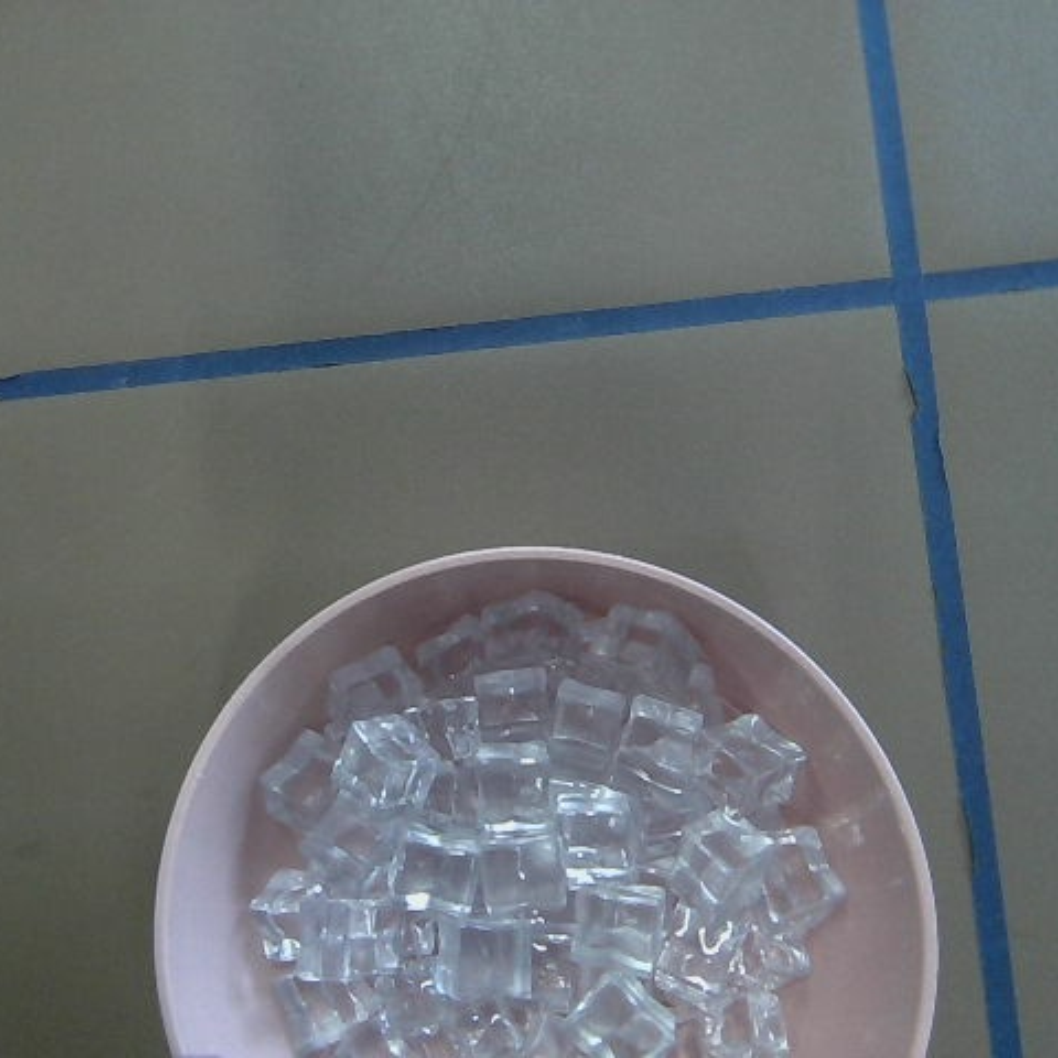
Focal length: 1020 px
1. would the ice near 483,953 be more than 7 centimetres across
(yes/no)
No.
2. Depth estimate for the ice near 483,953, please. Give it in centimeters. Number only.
31
